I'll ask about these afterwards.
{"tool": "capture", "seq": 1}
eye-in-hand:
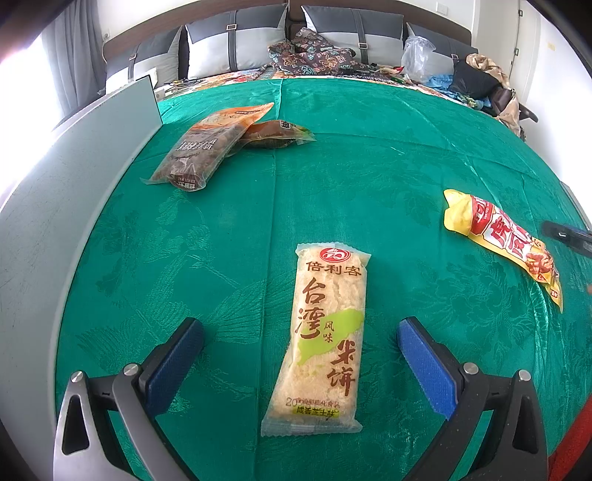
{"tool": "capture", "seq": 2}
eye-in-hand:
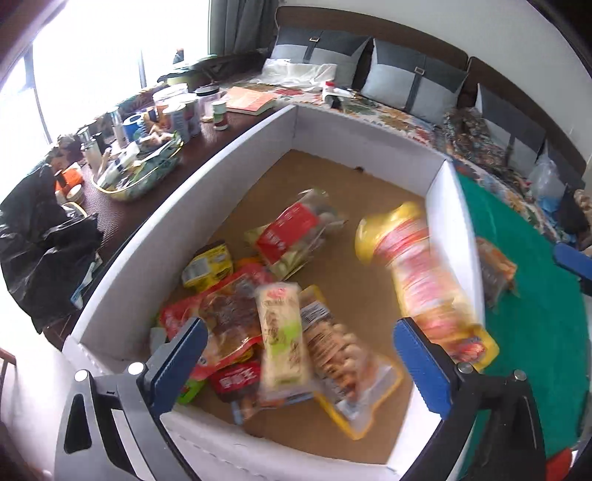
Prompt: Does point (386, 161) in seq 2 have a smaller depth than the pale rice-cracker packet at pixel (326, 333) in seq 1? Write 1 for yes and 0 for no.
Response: 0

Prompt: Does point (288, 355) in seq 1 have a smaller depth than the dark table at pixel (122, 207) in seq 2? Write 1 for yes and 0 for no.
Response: 1

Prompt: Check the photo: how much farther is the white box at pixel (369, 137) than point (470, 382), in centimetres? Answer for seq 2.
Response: 30.6

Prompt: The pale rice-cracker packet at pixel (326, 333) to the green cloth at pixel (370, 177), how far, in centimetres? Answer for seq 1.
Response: 14.0

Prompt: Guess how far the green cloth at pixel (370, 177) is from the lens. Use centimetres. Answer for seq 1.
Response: 18.1

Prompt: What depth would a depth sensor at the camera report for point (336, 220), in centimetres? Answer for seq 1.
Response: 15.2

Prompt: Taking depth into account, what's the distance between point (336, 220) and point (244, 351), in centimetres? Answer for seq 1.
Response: 10.1

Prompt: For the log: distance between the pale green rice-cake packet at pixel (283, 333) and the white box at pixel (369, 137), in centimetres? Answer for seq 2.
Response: 35.7

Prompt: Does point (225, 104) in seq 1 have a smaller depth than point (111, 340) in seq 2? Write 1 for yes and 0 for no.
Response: 0

